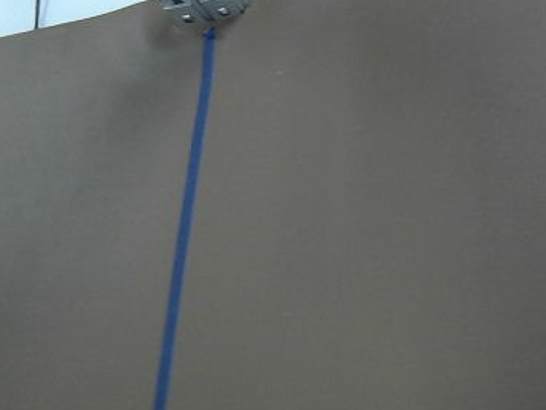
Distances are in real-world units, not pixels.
(1) what is distance between the spot at (528, 178) and the spot at (147, 224)
Solution: 0.281 m
(2) what is distance between the spot at (299, 205) and the spot at (539, 208)
Solution: 0.162 m
(3) what is distance between the spot at (69, 150) and the spot at (320, 63)
Solution: 0.228 m
(4) I'd like the distance from the camera to the spot at (299, 205).
Solution: 0.492 m
(5) How far back from the lens is the spot at (334, 256)?
Solution: 0.466 m
(6) What's the depth to the spot at (528, 178)?
Solution: 0.426 m
(7) The spot at (147, 224) is how far from the camera?
Solution: 0.546 m
